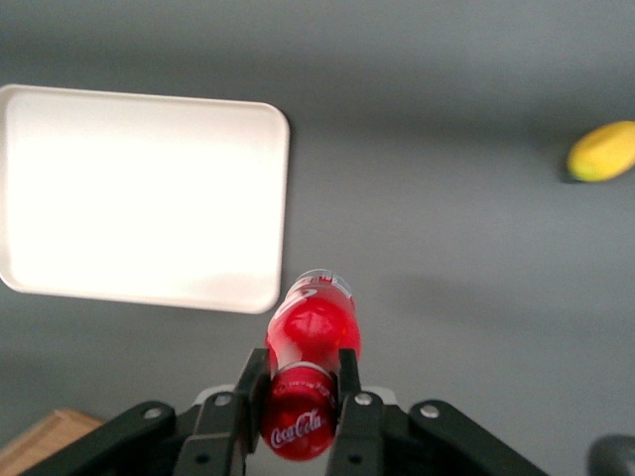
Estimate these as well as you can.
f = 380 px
Let me know the depth of the tray seen at column 139, row 193. (in cm) Answer in JSON.
=> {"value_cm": 48.9}
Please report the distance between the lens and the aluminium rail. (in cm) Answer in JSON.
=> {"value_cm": null}
please estimate depth for the coke bottle
(in cm) Answer in JSON.
=> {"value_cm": 16.1}
